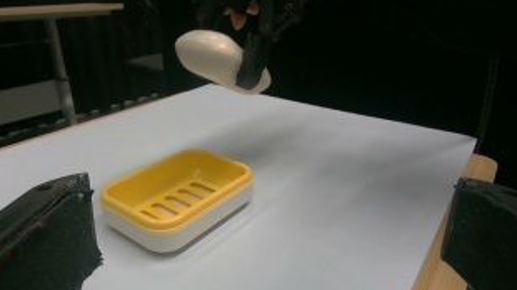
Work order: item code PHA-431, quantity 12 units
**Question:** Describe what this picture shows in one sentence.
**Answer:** A dark gripper holds a smooth, pale object above a white table where a slotted soap dish sits, with dark gripper fingers at the lower edges of the view.

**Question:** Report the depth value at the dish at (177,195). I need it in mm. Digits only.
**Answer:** 362

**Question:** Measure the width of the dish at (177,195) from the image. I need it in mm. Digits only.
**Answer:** 135

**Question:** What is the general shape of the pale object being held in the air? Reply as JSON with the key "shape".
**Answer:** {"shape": "rounded oval"}

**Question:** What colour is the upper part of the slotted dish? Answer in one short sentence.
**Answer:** It is yellow.

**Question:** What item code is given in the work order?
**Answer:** PHA-431

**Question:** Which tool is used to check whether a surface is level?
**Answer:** A spirit level

